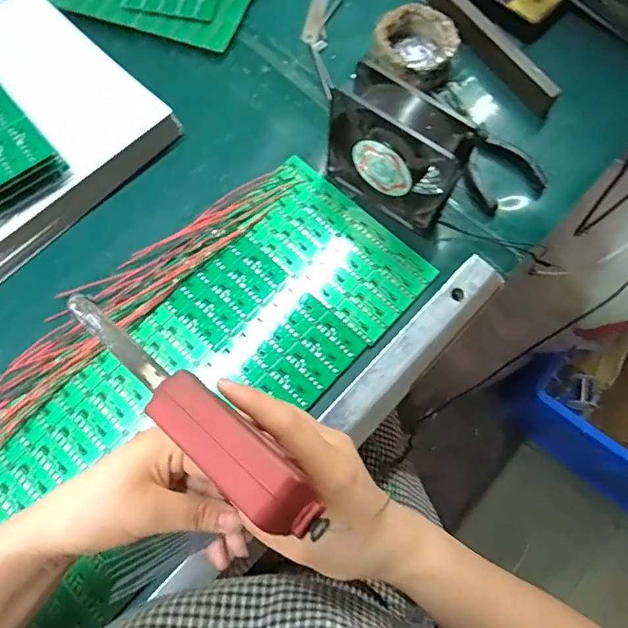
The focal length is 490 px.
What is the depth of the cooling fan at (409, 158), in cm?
44.8
